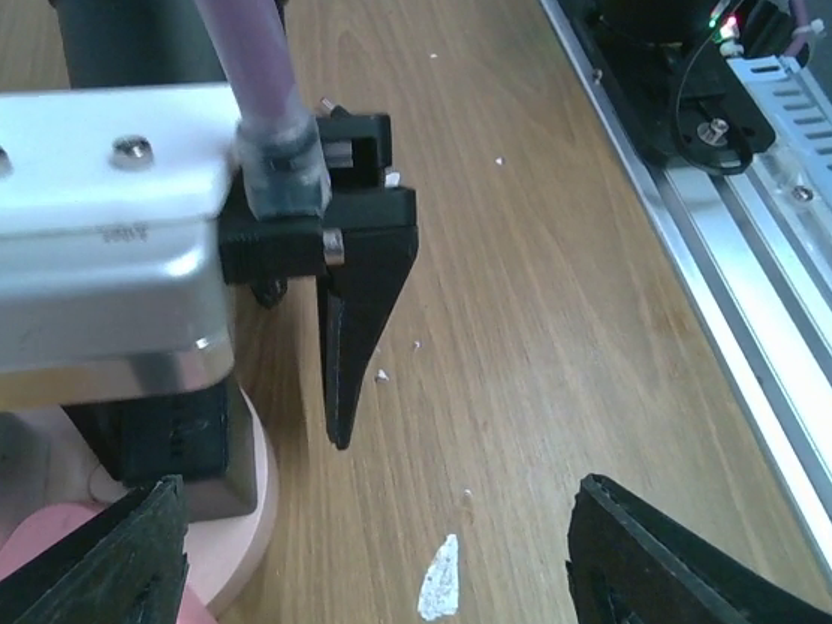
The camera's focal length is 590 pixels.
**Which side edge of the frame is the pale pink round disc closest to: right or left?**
Left.

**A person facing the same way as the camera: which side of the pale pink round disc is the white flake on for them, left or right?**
Right.

